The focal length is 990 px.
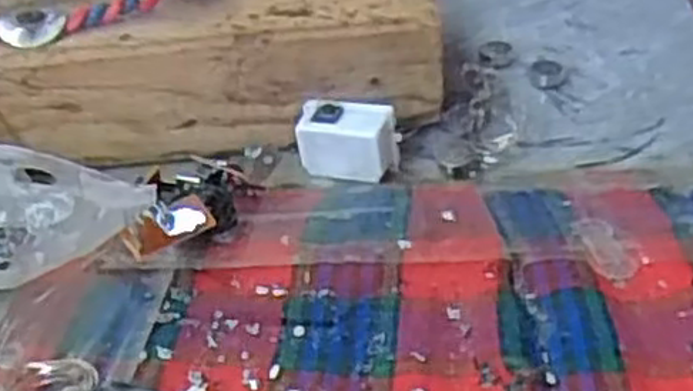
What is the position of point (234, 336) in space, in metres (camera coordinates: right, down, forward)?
(-0.026, 0.032, 0.225)

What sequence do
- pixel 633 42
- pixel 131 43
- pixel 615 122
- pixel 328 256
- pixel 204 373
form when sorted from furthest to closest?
pixel 633 42 → pixel 615 122 → pixel 131 43 → pixel 328 256 → pixel 204 373

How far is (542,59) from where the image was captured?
0.33 m

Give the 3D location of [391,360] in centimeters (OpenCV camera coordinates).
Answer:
(1.0, 3.6, 21.7)

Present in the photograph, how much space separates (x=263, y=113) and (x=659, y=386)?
133mm

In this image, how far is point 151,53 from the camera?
0.27 meters

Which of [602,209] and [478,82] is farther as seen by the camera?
[478,82]

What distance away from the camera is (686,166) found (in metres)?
0.28

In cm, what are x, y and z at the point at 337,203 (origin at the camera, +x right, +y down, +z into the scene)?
(-0.3, 0.2, 26.7)

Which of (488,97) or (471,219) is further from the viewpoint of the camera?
(488,97)

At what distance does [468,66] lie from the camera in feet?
1.05

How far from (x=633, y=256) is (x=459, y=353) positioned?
53 millimetres

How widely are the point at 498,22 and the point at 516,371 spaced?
18.4 centimetres

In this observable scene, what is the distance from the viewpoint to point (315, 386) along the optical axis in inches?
8.31

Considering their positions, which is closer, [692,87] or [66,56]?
[66,56]

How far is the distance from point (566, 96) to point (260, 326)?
0.456ft

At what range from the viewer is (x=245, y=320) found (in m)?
0.23

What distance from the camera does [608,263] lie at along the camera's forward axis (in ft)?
0.79

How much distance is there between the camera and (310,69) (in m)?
0.28

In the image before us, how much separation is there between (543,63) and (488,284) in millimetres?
121

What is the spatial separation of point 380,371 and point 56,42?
13.1 centimetres

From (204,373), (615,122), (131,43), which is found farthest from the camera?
(615,122)

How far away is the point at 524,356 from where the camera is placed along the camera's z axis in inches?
8.41
